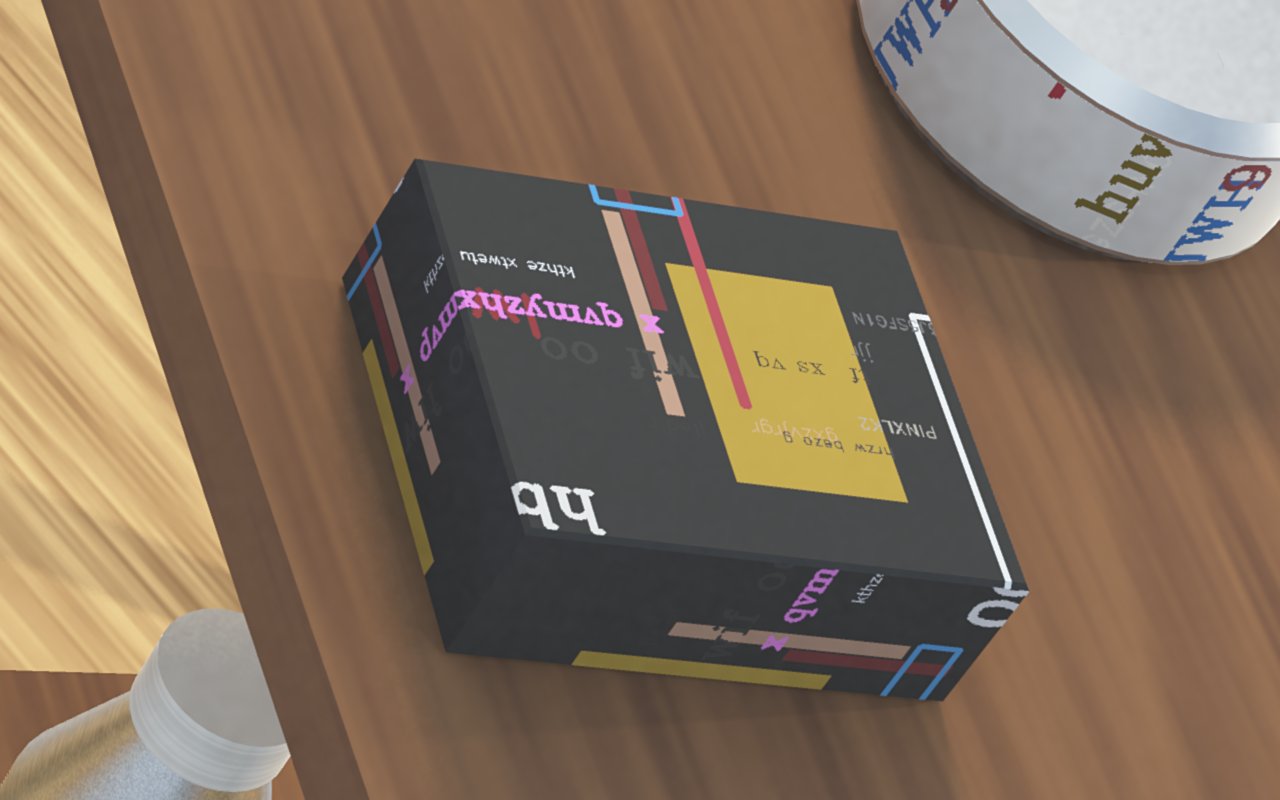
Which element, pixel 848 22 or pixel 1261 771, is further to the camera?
pixel 848 22

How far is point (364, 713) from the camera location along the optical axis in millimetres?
722

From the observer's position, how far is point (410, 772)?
719mm

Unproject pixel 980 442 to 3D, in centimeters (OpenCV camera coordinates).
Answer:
(5.4, 0.7, 82.4)

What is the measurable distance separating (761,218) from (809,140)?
0.069 m

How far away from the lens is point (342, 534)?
74.4 centimetres

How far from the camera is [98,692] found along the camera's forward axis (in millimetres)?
1085

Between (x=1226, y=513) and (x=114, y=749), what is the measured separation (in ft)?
0.656

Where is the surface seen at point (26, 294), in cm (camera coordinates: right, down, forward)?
(-13.9, -2.4, 117.7)

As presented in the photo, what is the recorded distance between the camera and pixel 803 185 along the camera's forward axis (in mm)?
847

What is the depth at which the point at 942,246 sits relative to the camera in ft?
2.799

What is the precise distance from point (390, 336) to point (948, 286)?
121mm

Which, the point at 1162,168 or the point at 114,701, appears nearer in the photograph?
the point at 1162,168

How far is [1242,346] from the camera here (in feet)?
2.862

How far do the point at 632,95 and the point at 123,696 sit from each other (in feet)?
0.494

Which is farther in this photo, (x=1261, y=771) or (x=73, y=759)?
(x=73, y=759)

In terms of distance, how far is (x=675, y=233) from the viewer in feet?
2.550

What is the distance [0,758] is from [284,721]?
33.8cm

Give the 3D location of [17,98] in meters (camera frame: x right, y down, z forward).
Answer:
(-0.147, -0.071, 1.220)

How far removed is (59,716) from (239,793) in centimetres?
18.4

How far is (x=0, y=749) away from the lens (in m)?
1.062
